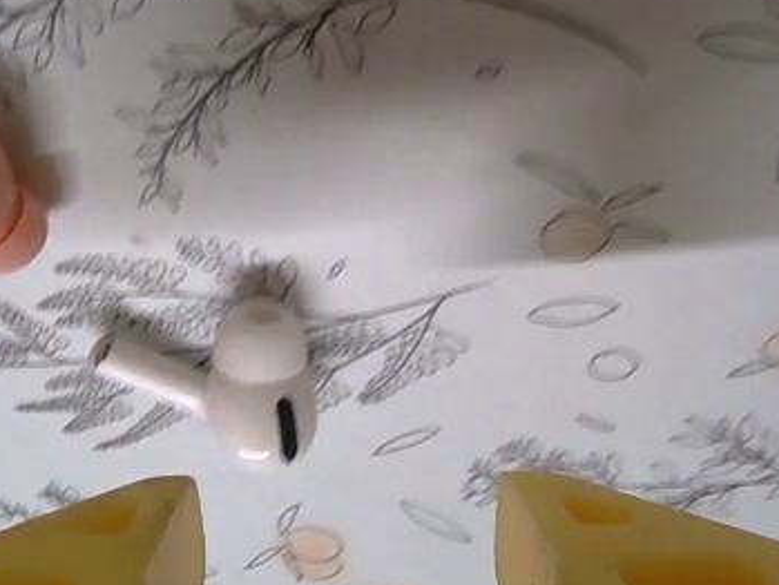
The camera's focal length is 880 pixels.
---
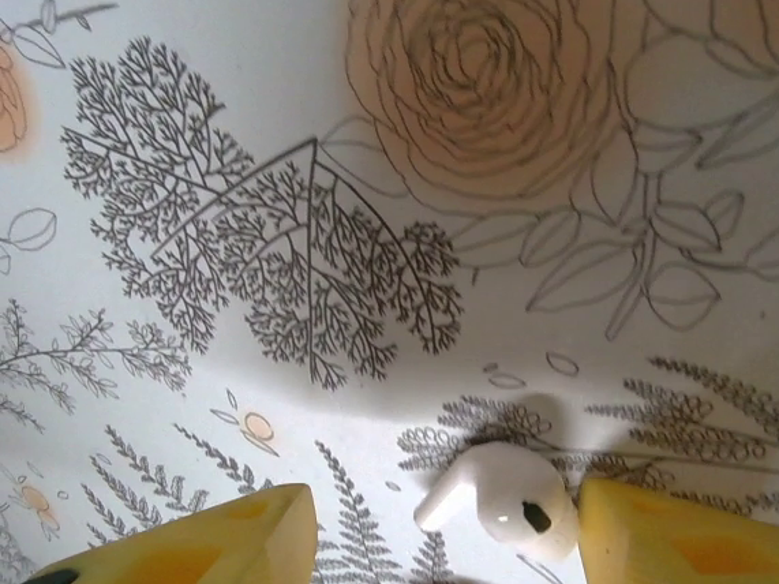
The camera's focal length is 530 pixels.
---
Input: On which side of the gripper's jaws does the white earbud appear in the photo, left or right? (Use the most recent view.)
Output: right
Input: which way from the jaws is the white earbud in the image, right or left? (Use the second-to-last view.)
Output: left
